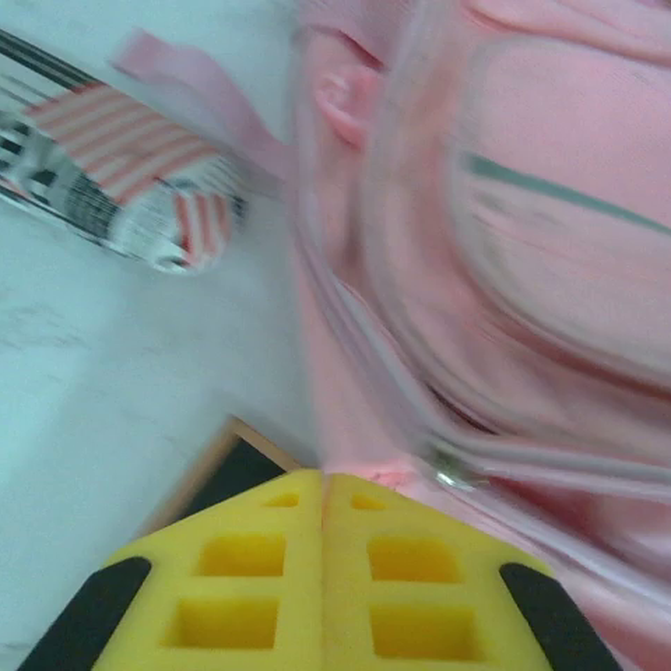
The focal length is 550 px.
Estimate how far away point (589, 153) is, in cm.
19.3
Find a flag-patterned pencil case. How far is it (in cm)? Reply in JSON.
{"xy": [71, 140], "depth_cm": 20.7}
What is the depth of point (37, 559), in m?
0.204
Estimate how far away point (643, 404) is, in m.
0.148
